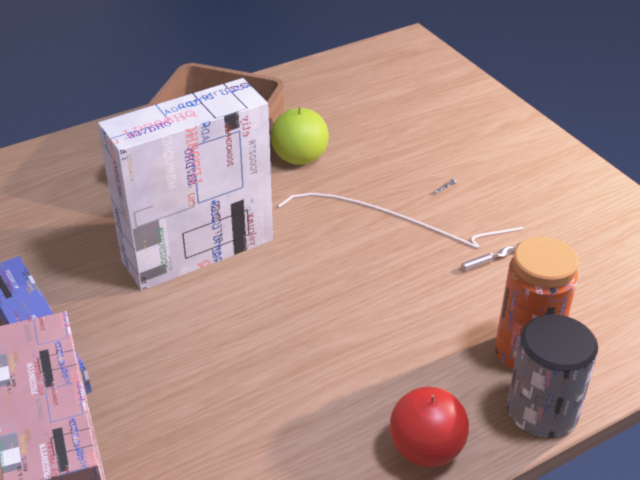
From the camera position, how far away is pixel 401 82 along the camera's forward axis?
1489 millimetres

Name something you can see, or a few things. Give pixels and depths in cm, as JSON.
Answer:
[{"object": "box", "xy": [189, 181], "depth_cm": 108.3}]

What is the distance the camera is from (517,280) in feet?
3.20

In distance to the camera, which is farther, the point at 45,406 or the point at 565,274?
the point at 565,274

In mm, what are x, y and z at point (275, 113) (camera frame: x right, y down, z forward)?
(-62, -176, 1351)

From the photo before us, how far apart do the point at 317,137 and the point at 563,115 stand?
1802 millimetres

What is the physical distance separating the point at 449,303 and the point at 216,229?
0.29 metres

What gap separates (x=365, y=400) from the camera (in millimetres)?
1019

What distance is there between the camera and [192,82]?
141.8cm

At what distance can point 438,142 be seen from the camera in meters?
1.37

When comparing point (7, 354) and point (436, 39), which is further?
point (436, 39)

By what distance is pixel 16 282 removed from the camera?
1.10 m

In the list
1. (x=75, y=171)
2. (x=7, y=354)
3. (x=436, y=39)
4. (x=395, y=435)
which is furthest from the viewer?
(x=436, y=39)

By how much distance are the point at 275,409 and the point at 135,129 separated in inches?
13.02

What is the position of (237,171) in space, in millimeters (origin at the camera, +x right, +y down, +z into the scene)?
(-94, -78, 1113)

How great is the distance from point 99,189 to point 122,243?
171mm

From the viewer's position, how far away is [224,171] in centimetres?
110.2

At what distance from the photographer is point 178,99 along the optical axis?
1.08 m
